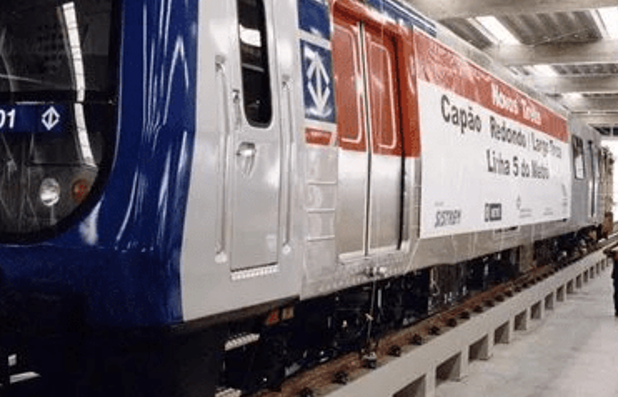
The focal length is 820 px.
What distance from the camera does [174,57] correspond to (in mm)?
3764

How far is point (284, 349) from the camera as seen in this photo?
17.9 ft

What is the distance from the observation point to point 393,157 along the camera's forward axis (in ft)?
20.8

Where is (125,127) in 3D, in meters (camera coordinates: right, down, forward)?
(-0.84, -0.32, 3.67)

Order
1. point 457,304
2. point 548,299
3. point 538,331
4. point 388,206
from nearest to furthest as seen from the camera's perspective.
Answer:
point 388,206 < point 457,304 < point 538,331 < point 548,299

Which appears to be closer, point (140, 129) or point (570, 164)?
point (140, 129)

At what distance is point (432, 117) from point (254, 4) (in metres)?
2.98

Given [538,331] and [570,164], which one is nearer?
[538,331]

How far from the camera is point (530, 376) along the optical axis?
9.41m

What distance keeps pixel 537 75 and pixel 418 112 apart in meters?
22.6

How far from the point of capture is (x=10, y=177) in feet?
12.7

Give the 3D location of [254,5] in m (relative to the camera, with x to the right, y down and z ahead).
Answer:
(-0.30, -1.05, 4.40)

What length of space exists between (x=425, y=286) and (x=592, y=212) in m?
11.7

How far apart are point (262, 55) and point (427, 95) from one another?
2805mm

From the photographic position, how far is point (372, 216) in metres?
5.93

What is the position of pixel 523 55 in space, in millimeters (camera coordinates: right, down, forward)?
(5593, -3736, 21800)

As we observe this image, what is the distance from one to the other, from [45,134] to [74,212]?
42 cm

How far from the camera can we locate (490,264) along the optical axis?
492 inches

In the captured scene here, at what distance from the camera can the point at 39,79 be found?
3.93m

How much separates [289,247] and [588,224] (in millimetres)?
15411

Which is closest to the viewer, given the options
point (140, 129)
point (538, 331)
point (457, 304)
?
point (140, 129)

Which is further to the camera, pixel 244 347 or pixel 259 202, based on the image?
pixel 244 347

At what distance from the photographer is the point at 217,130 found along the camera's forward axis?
3.97 metres
